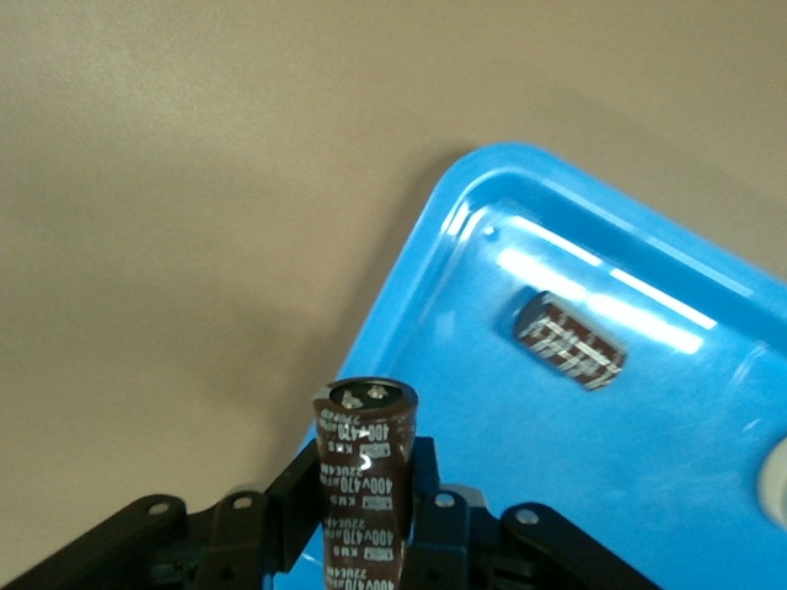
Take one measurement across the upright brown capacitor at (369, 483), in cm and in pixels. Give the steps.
Physical size ≈ 2.4 cm
Opposite edges: (321, 483), (410, 483)
Size in pixels = 410 − 321 = 89 px
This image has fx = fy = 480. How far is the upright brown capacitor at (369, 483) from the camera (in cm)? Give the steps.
Distance = focal length × physical size / size in pixels = 480 × 2.4 / 89 = 12.9 cm
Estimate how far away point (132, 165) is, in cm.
23.0
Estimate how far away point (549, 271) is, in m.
0.24
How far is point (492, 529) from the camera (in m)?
0.11
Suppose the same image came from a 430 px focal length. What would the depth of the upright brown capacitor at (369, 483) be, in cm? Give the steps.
Distance = focal length × physical size / size in pixels = 430 × 2.4 / 89 = 11.6 cm
